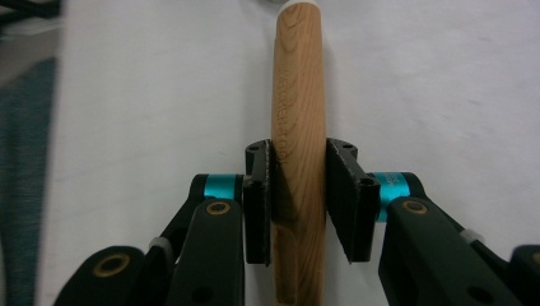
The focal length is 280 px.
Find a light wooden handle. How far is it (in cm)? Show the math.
Position in the image: (298, 121)
Edges: (277, 153), (324, 153)
Size in the image = 324 - 277 = 47 px
True size ~ 1.5 cm
Distance from the camera = focal length * true size / size in the image = 280 * 1.5 / 47 = 8.9 cm
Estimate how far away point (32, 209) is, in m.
0.13
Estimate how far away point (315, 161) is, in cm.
8.8
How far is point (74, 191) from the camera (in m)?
0.13
